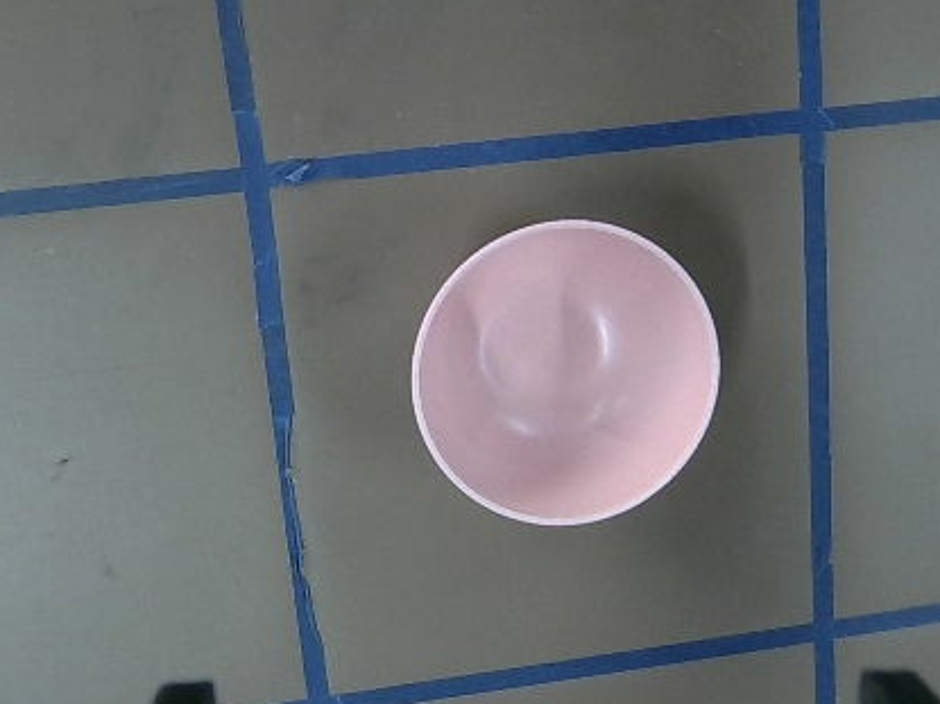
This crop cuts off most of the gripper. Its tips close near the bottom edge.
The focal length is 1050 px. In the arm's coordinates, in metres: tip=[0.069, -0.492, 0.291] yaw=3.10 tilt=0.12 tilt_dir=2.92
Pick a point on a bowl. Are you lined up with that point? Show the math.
Bowl: at (567, 352)
Going straight down, the gripper lands at: (419, 402)
Gap right in the image ≈ 0.067 m
Gap up in the image ≈ 0.009 m
Image right, in the arm's axes = (cos(yaw), sin(yaw)) = (cos(3.10), sin(3.10)) = (-0.999, 0.042)
Image up, in the arm's axes = (-sin(yaw), cos(yaw)) = (-0.042, -0.999)
Move = gap right × image right + gap up × image up = 0.067 × (-0.999, 0.042) + 0.009 × (-0.042, -0.999) = (-0.067, -0.006) m
Goal = tip + move = (0.069, -0.492) + (-0.067, -0.006) = (0.002, -0.498) m
Distance to move = √((-0.067)² + (-0.006)²) = 0.067 m
Lined up (within 0.02 m)? 0.067 ≥ 0.02, so no
